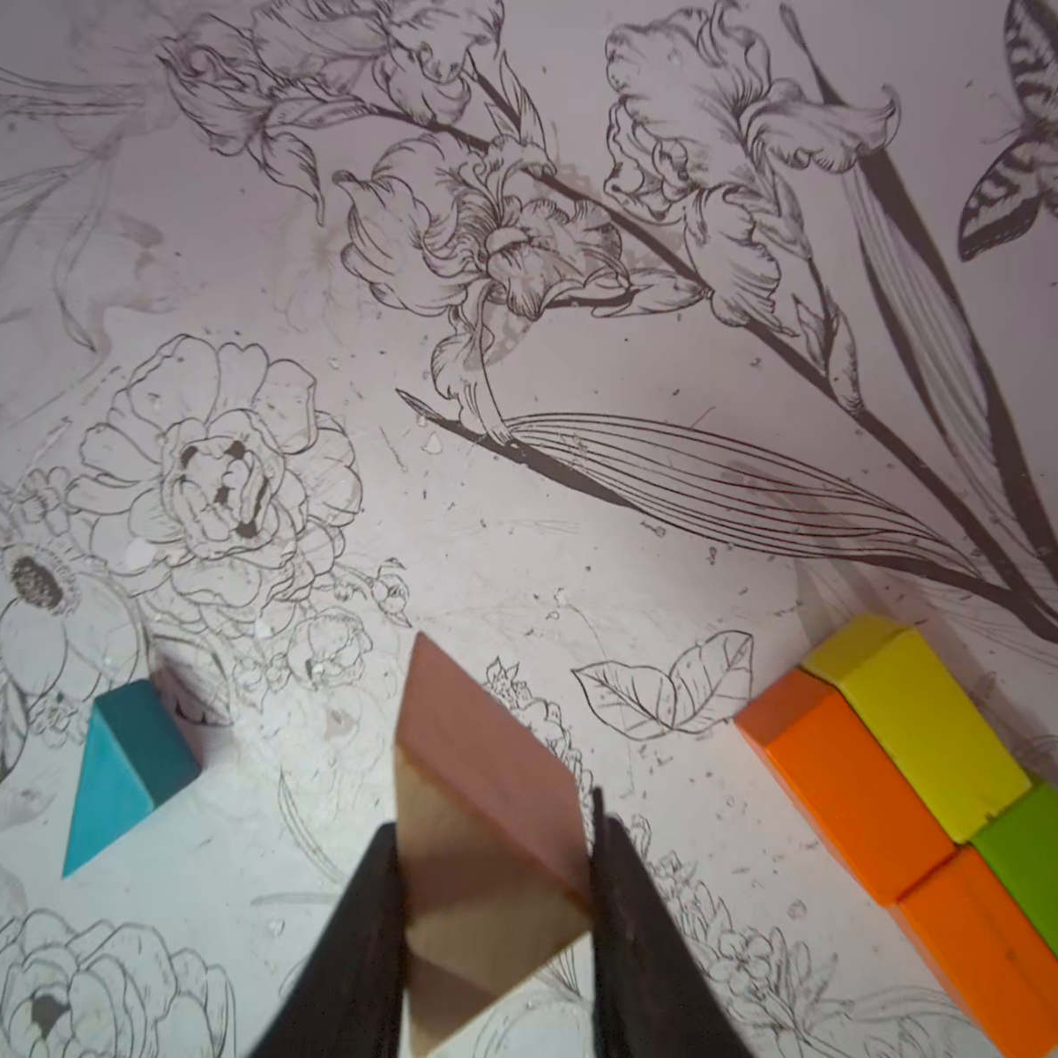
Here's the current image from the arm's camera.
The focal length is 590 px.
The real-world width of the orange brick at (867, 813) is close to 3.1 cm.
Measured from the camera, the orange brick at (867, 813) is 18.7 cm away.
Straight-line distance, the orange brick at (867, 813) to the teal triangle at (137, 758): 24.0 cm.
The camera sees the teal triangle at (137, 758) at a depth of 20.2 cm.
